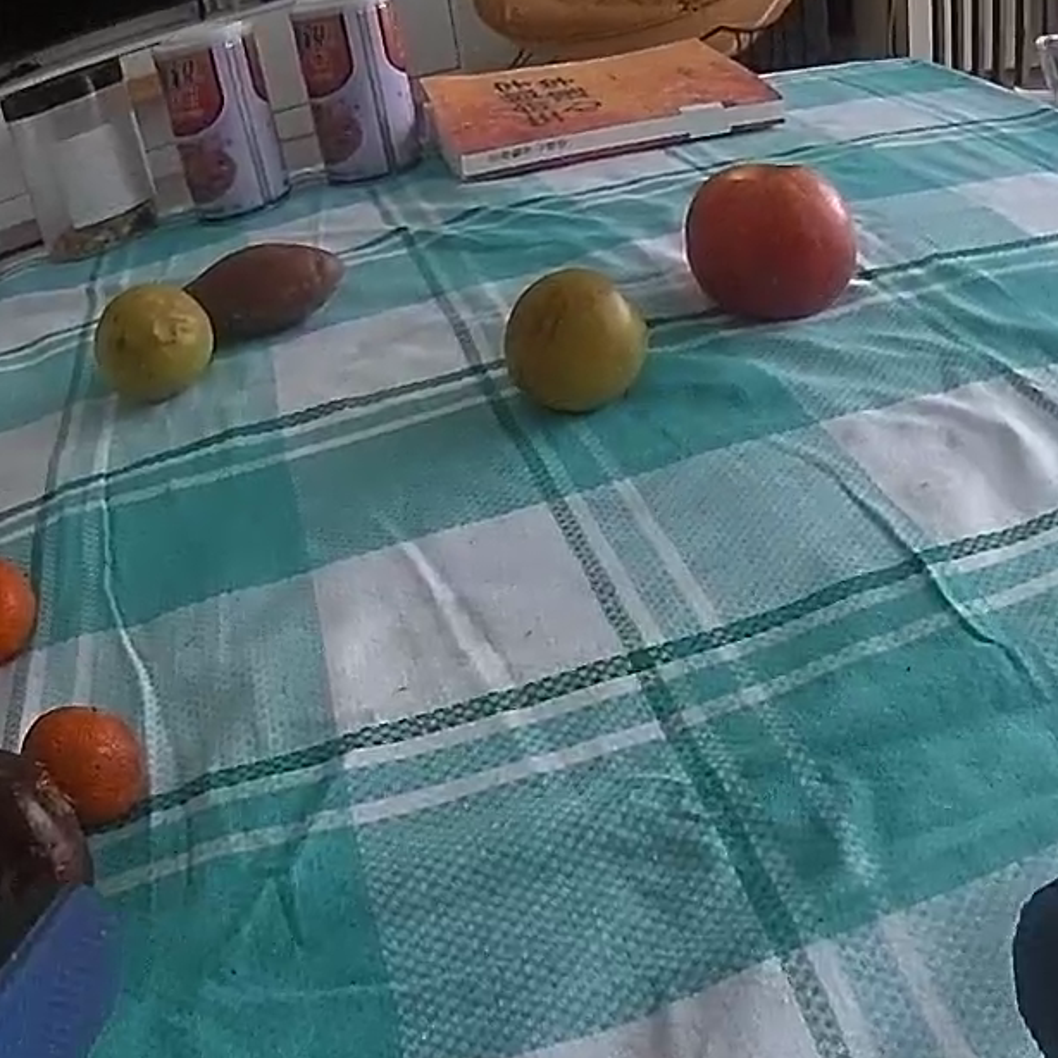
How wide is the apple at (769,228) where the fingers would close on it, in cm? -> 6.6 cm
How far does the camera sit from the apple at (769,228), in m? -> 0.380 m
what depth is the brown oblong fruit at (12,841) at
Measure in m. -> 0.204 m
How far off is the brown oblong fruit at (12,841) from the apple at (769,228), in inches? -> 12.8 in
